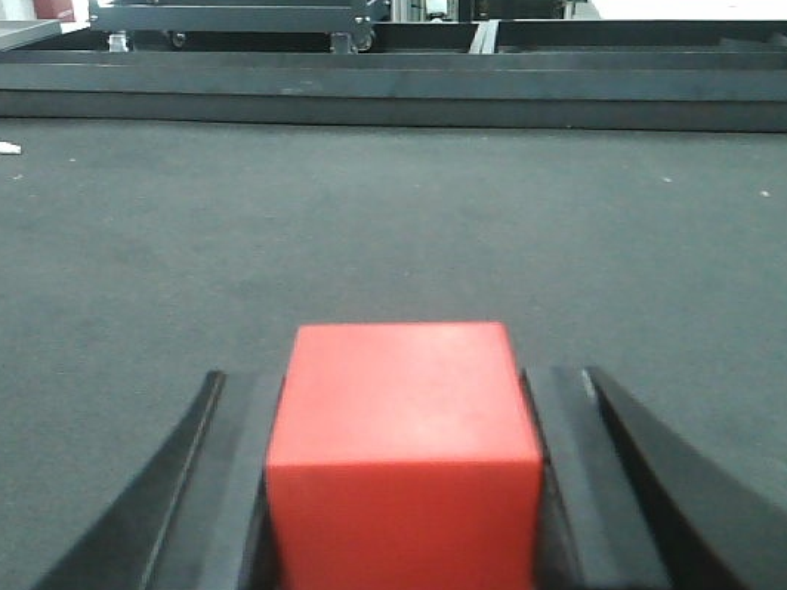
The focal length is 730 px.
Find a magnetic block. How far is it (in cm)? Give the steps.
Pixel: (403, 457)
Opposite edges: (268, 460), (540, 460)
Size in pixels = 540 − 268 = 272 px
Physical size ≈ 3.2 cm
Distance = focal length × physical size / size in pixels = 730 × 3.2 / 272 = 8.6 cm
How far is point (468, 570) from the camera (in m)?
0.09
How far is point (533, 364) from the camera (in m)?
0.49
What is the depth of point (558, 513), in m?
0.08
